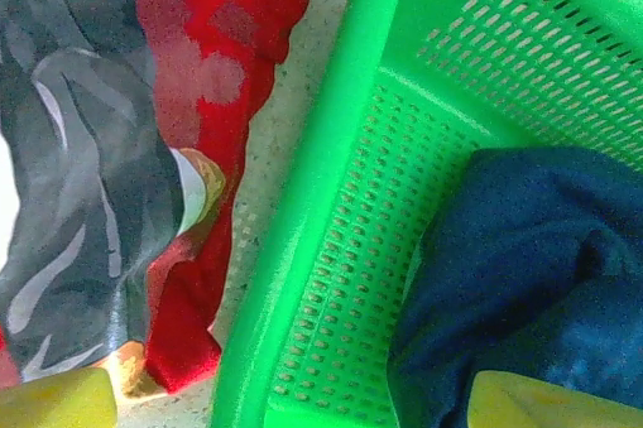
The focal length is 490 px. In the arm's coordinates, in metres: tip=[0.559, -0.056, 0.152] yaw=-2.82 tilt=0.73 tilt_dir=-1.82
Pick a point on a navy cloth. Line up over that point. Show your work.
Navy cloth: at (550, 280)
Going straight down, the gripper lands at: (227, 362)
Error right in the picture ≈ 0.173 m
Error up in the picture ≈ 0.020 m
Picture right, in the arm's axes = (cos(yaw), sin(yaw)) = (cos(-2.82), sin(-2.82)) = (-0.949, -0.316)
Picture up, in the arm's axes = (-sin(yaw), cos(yaw)) = (0.316, -0.949)
Move = error right × picture right + error up × picture up = 0.173 × (-0.949, -0.316) + 0.020 × (0.316, -0.949) = (-0.158, -0.074) m
New position = tip + move = (0.559, -0.056) + (-0.158, -0.074) = (0.401, -0.130) m
Distance to move = √((-0.158)² + (-0.074)²) = 0.174 m
Already lined up (within 0.02 m)? 0.174 ≥ 0.02, so no
